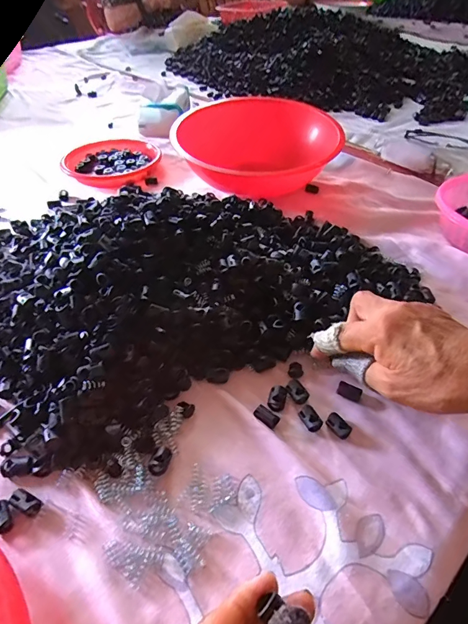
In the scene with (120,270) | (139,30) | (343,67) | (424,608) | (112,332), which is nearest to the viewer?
(424,608)

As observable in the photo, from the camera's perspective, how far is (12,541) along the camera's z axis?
25.5 centimetres

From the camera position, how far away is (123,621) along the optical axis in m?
0.222

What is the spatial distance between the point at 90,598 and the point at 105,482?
67 millimetres

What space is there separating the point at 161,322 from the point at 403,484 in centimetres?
22.5

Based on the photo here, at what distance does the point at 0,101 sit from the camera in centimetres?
99.4

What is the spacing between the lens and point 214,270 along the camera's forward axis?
0.399 m

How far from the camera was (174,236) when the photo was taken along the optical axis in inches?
15.89

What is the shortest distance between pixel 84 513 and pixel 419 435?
0.254 meters

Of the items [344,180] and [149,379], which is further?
[344,180]

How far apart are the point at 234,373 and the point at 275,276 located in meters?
0.105

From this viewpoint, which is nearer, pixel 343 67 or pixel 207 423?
pixel 207 423

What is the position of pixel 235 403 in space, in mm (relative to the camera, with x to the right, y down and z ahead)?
(1, 75, 325)

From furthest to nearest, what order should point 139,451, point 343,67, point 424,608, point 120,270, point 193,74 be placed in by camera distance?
point 193,74 > point 343,67 > point 120,270 > point 139,451 > point 424,608

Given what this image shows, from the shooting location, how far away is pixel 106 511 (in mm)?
266

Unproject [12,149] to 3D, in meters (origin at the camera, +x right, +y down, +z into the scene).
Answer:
(-0.418, -0.306, 0.744)

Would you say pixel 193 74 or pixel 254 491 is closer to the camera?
pixel 254 491

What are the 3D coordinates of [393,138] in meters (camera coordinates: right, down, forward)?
(0.284, -0.310, 0.705)

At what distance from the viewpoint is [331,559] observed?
24.7cm

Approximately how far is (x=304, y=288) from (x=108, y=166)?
1.483 ft

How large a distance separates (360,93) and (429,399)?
92.4 cm

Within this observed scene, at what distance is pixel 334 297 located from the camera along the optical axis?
384mm

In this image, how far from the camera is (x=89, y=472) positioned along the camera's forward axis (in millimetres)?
283
